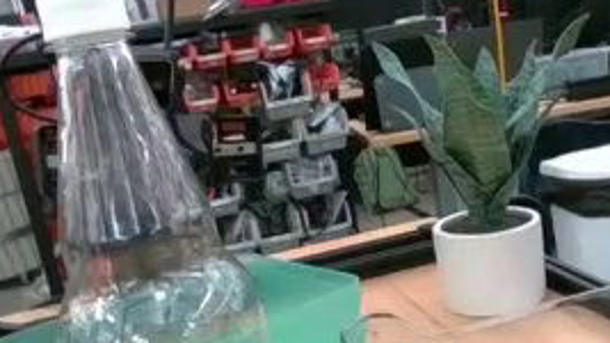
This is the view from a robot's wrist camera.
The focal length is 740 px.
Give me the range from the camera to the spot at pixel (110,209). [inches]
10.1 inches
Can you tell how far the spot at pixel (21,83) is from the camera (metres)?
2.608 metres
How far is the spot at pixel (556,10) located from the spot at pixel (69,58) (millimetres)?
2765 millimetres
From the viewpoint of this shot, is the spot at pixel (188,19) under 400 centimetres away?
Yes
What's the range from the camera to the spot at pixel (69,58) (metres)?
0.272 metres
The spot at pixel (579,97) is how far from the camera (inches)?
96.2 inches
